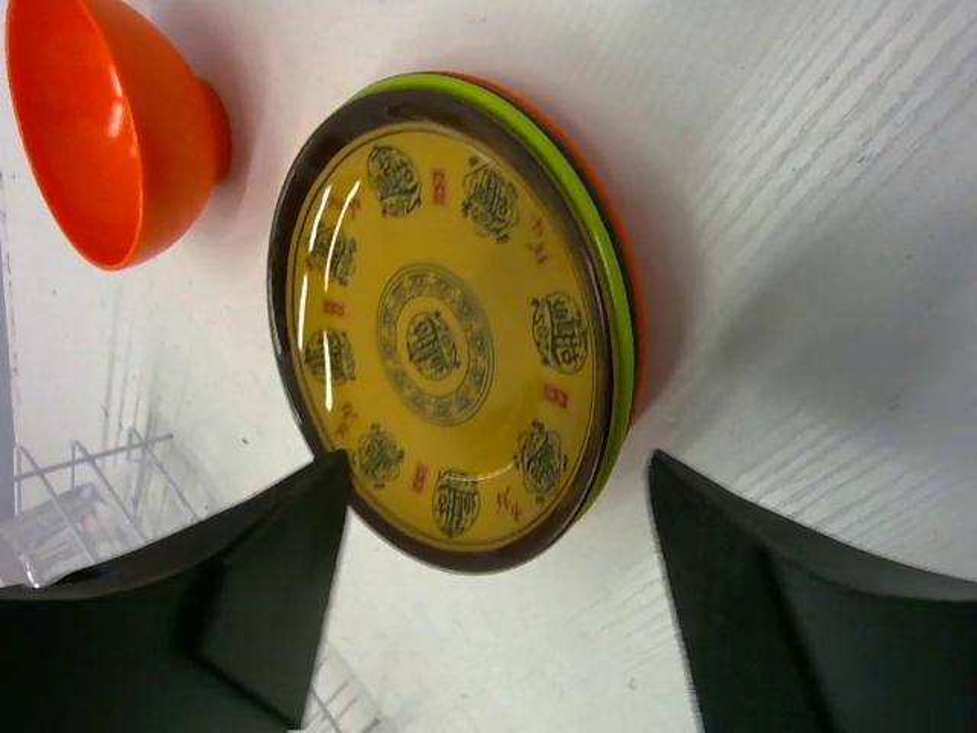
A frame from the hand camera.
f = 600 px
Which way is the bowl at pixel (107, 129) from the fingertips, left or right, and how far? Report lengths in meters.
About 0.181 m left.
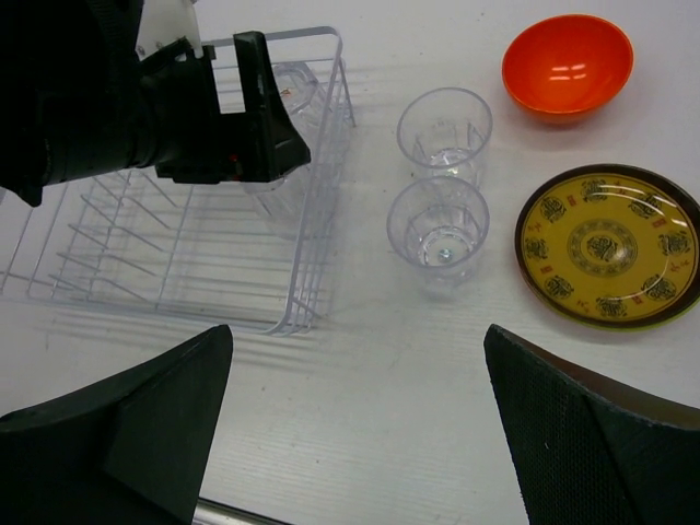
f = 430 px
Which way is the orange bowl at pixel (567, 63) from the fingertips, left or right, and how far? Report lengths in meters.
About 0.210 m right.
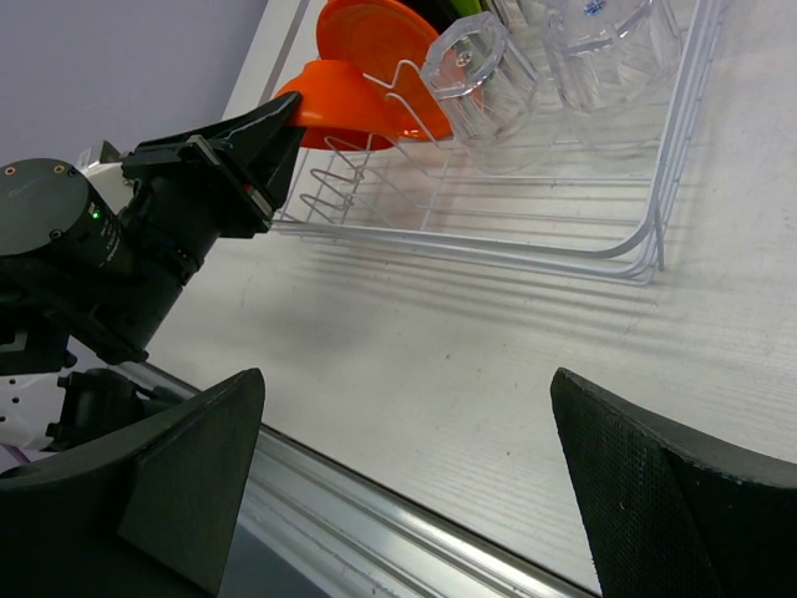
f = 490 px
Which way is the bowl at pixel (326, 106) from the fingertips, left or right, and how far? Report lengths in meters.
About 0.058 m left.
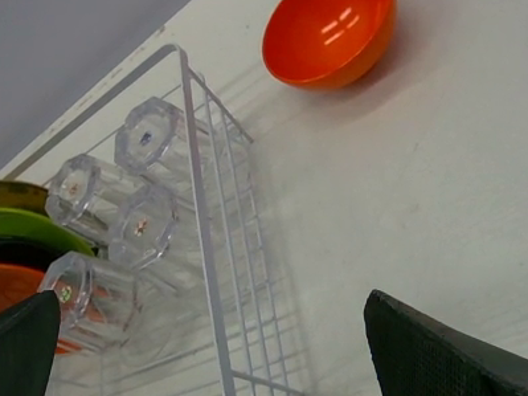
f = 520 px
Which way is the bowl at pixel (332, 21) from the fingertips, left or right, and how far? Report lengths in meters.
About 0.102 m right.
